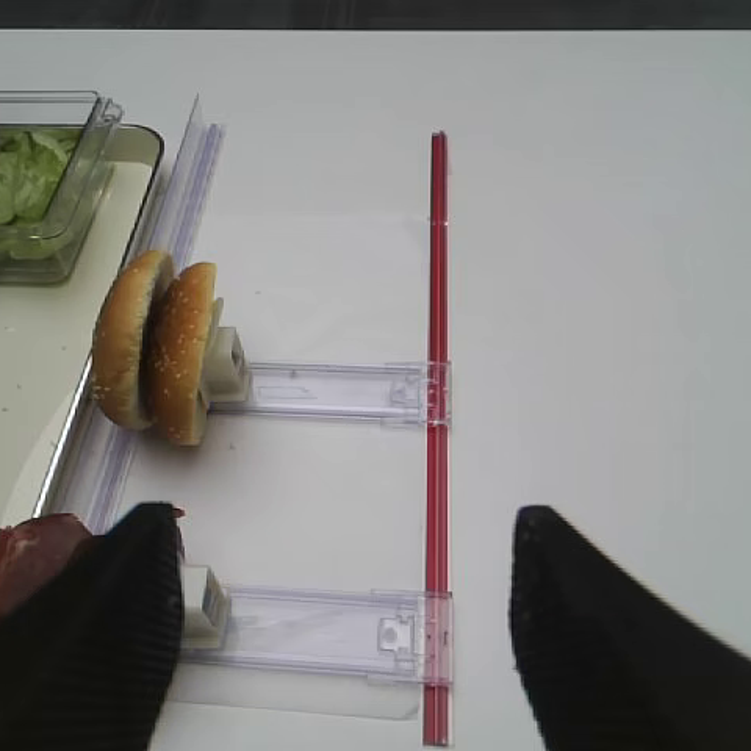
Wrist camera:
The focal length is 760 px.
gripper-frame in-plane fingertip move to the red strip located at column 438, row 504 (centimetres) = right by 5, then down by 14
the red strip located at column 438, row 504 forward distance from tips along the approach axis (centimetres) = 21
